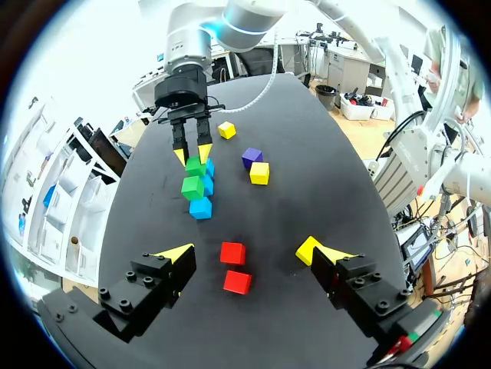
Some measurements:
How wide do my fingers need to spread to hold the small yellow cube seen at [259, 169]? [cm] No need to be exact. around 3 centimeters
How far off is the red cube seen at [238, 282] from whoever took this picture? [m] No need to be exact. around 0.19 meters
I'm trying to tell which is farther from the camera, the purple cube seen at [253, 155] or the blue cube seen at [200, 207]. the purple cube
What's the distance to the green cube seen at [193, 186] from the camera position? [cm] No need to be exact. around 26 centimeters
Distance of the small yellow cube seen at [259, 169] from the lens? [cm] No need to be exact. around 29 centimeters
